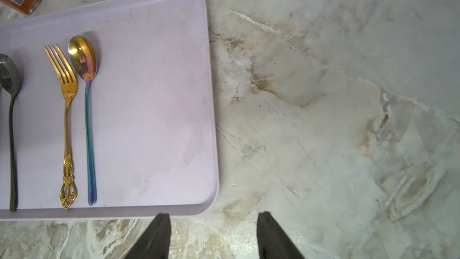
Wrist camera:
how far is the hand from the steel spoon near (6, 71) at the finger tips
Roughly is fine. Reply in plain English.
Approximately 362 mm.
From where the fingers are now, what move reaches the gold fork near (62, 67)? Give all three directions. Roughly is fine. Reply in plain English.
You'd move 218 mm to the left, 25 mm up and 202 mm forward.
